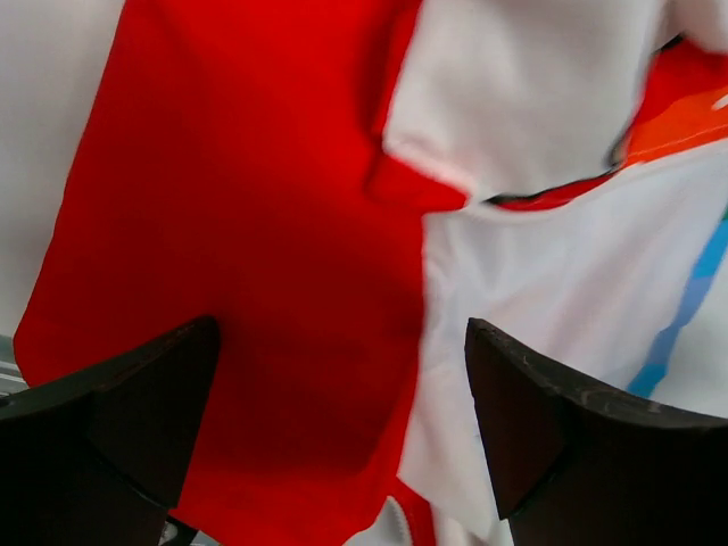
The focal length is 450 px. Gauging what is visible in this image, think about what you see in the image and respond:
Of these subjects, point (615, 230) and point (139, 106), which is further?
point (615, 230)

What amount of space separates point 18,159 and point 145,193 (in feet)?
0.16

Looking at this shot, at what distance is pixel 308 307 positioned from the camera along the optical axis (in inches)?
6.52

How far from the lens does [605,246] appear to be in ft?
0.79

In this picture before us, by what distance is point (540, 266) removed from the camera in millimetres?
236

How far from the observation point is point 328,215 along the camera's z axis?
0.16 meters

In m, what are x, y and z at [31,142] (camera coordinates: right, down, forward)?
(-0.112, -0.047, 0.153)

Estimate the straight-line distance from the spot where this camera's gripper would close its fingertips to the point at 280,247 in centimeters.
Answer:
3.6

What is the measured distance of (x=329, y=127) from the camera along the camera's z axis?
150 mm

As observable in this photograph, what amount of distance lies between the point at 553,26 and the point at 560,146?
35 mm

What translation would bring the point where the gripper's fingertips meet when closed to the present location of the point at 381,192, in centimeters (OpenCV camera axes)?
(1.4, -4.6, 0.6)

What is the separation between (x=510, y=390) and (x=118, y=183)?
137mm

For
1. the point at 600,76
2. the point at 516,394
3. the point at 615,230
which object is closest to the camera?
the point at 516,394

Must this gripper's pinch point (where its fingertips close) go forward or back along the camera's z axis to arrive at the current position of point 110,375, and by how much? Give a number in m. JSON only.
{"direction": "back", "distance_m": 0.056}

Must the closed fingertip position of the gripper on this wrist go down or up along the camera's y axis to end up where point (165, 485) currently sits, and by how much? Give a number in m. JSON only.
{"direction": "down", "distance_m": 0.035}

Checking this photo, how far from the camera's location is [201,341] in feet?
0.44

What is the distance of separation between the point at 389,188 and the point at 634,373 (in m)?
0.25

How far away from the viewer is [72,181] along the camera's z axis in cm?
14.9

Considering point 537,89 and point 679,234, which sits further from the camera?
point 679,234

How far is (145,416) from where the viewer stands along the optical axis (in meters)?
0.10

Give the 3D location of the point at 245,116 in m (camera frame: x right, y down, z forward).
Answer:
(-0.036, -0.052, 0.144)

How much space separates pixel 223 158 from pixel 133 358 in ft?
0.24

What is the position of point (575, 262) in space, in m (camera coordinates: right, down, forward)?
(0.119, -0.008, 0.241)

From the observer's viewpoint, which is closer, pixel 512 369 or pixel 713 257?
pixel 512 369

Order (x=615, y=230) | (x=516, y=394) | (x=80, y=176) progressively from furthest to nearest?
(x=615, y=230) → (x=80, y=176) → (x=516, y=394)

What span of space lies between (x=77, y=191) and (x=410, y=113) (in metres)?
0.11

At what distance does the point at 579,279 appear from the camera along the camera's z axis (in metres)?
0.25
